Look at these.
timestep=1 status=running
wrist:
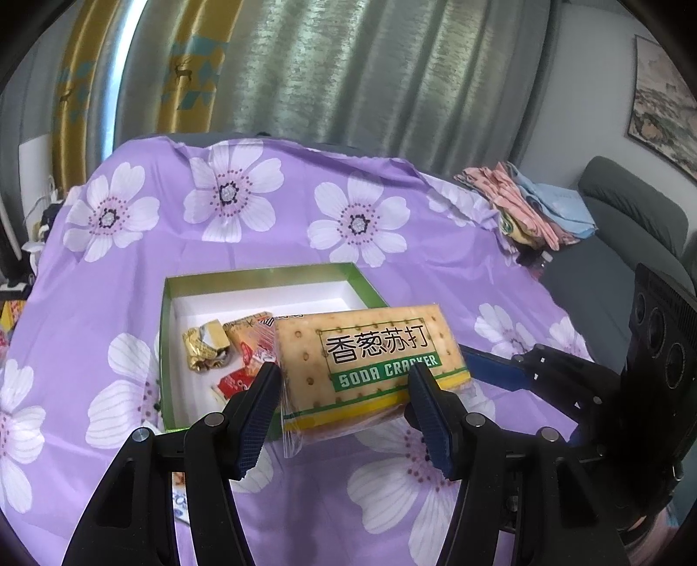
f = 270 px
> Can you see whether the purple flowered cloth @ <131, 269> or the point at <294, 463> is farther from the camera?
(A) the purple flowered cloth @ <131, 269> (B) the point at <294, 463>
A
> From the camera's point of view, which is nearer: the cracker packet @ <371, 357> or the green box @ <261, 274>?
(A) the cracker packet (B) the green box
A
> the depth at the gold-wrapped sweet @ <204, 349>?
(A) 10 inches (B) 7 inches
A
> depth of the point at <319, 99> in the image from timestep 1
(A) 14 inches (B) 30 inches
B
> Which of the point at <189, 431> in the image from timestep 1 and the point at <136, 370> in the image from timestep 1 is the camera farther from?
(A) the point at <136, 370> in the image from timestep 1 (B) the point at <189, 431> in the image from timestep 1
A
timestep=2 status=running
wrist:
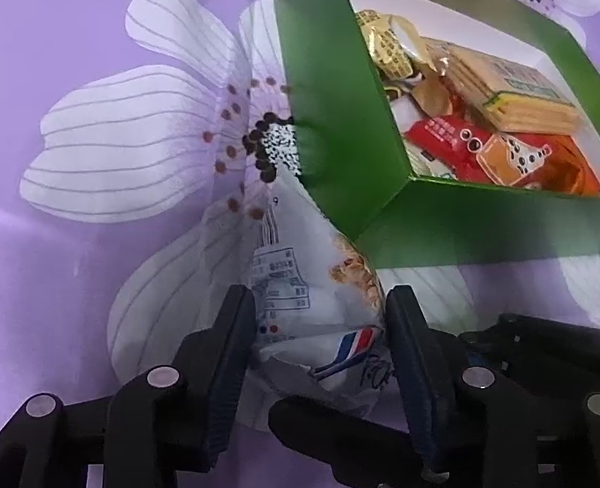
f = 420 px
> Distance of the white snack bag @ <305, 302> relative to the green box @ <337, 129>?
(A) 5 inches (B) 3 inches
B
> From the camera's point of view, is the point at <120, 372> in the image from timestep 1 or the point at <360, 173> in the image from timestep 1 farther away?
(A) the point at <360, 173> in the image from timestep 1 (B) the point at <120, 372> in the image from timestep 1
A
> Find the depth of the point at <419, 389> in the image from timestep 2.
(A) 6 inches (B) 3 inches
B
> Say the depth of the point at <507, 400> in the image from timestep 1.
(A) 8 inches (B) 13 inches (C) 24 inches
B
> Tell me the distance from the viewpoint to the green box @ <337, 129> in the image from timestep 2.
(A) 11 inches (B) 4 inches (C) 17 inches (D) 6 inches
D
